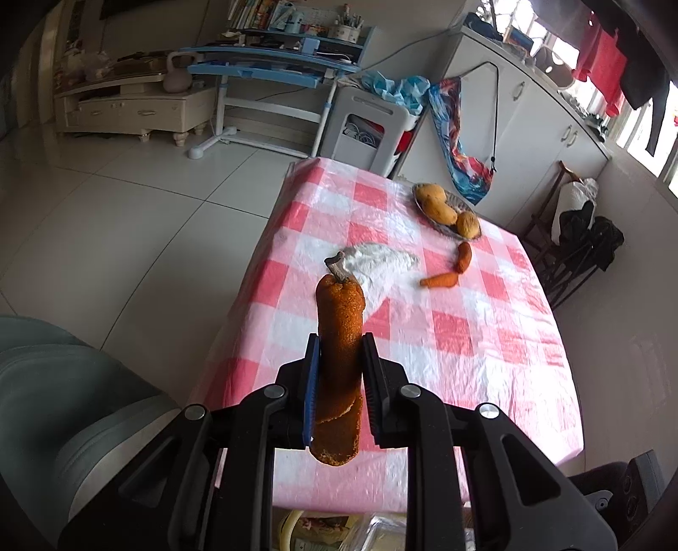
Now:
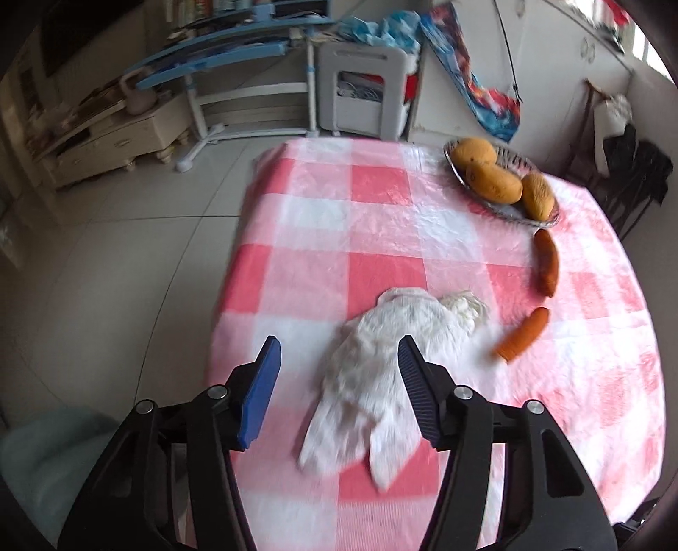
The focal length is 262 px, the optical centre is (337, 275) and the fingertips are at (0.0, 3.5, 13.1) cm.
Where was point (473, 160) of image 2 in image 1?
[429, 196]
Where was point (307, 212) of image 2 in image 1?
[329, 198]
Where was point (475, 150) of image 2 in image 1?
[432, 191]
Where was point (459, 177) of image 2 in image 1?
[418, 204]
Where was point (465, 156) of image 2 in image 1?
[424, 193]
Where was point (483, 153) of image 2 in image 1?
[436, 193]
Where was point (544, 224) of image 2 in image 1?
[466, 239]
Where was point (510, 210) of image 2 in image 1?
[446, 228]
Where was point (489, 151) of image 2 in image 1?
[441, 193]
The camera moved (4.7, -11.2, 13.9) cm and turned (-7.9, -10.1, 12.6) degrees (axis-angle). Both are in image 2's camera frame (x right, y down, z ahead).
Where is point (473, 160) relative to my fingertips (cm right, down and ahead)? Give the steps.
Same point in image 1: (429, 196)
Lens distortion: too large to triangulate
Estimated depth ≈ 22.7 cm
Right of the camera ≈ 14.3 cm
Down from the camera ≈ -12.1 cm
Offset = (right, down, depth) − fingertips = (14.3, -12.1, 22.7) − (0.0, 3.5, 13.1) = (14.3, -15.6, 9.6) cm
Between the fingers? no
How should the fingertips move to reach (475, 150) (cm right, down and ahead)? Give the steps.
Same point in image 1: (432, 191)
Lens distortion: too large to triangulate
Estimated depth ≈ 23.4 cm
Right of the camera ≈ 15.1 cm
Down from the camera ≈ -13.7 cm
Offset = (right, down, depth) − fingertips = (15.1, -13.7, 23.4) − (0.0, 3.5, 13.1) = (15.1, -17.2, 10.3) cm
Between the fingers? no
